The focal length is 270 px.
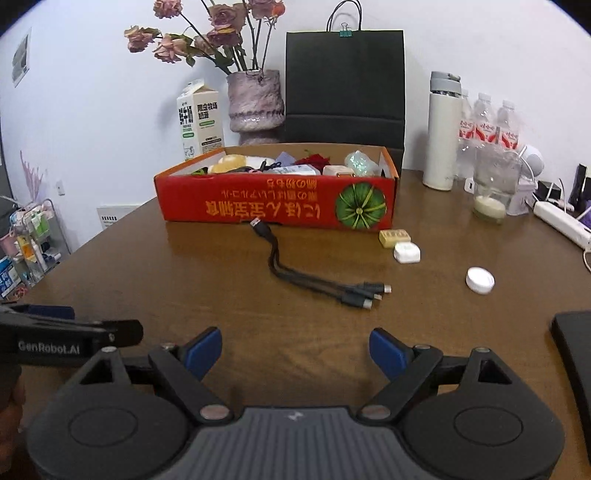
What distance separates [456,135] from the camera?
1.337 feet

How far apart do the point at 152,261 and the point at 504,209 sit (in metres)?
0.51

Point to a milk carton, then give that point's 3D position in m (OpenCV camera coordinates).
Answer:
[200,118], at (-0.206, -0.311, 0.495)

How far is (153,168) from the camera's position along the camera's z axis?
32.90 inches

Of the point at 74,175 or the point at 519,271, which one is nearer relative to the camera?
the point at 519,271

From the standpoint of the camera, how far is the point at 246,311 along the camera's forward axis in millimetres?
218

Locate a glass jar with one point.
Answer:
(493, 185)

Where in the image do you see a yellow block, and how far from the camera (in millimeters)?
(394,236), 287 millimeters

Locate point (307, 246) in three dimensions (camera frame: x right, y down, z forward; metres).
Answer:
(0.011, -0.021, 0.300)

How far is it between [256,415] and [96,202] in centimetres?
138.0

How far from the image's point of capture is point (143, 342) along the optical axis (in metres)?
0.19

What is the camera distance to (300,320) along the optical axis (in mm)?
207

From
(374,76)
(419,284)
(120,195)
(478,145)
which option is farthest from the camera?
(120,195)

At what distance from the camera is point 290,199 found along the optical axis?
1.033 feet

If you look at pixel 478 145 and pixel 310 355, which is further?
pixel 478 145

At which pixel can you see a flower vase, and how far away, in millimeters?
[255, 105], 523 millimeters

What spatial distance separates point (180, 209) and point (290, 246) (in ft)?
0.60

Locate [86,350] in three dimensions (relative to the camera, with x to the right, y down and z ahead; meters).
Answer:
(-0.109, 0.044, 0.106)

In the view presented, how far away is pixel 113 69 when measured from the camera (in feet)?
2.08

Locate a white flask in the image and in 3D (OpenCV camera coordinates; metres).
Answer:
(443, 133), at (0.269, -0.244, 0.411)

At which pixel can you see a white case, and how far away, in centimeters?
(406,253), 26.4 centimeters

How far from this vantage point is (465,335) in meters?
0.18

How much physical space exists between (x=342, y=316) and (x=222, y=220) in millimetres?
225
